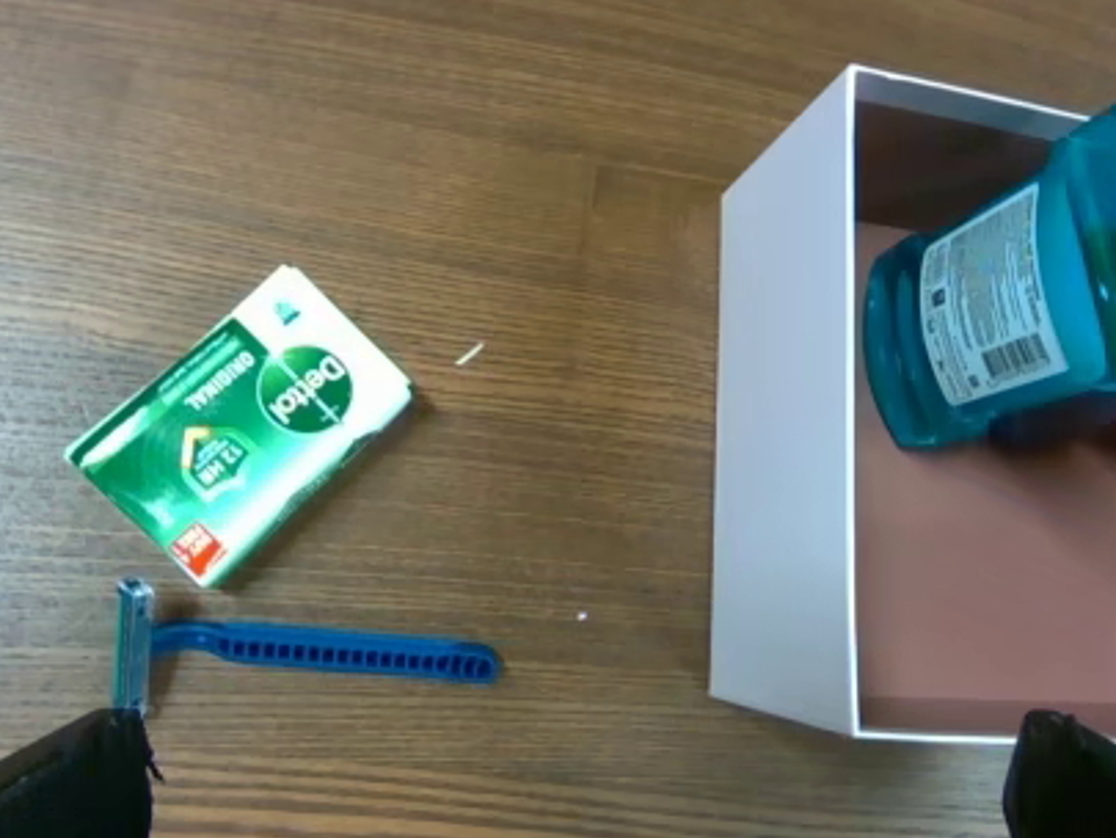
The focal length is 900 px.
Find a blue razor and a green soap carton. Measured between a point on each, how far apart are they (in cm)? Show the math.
Blue razor: at (265, 643), depth ≈ 27.6 cm
Green soap carton: at (241, 431), depth ≈ 26.3 cm
Difference across the image ≈ 6.5 cm
Depth difference = 27.6 - 26.3 = 1.3 cm
Total distance = √(difference across the image² + depth difference²) = √(6.5² + 1.3²) = 6.6 cm
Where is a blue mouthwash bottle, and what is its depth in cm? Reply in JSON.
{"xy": [1051, 307], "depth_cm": 25.5}
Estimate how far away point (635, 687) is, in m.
0.306
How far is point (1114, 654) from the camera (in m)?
0.356
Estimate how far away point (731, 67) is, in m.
0.361
